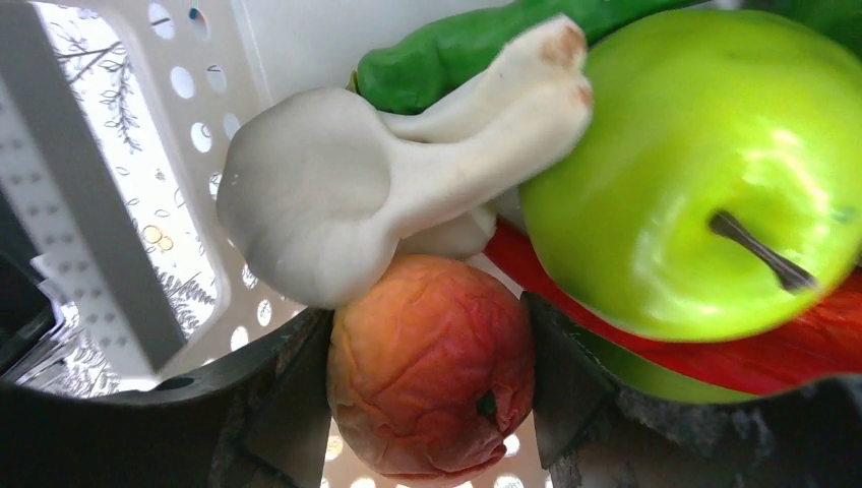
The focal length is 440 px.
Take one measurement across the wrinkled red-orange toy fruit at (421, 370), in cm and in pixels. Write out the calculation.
True size ≈ 5.5 cm
Edges: (327, 370), (534, 370)
Apparent size = 534 - 327 = 207 px
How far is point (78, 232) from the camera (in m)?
0.089
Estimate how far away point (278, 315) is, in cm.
14.8
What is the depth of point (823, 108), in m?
0.080
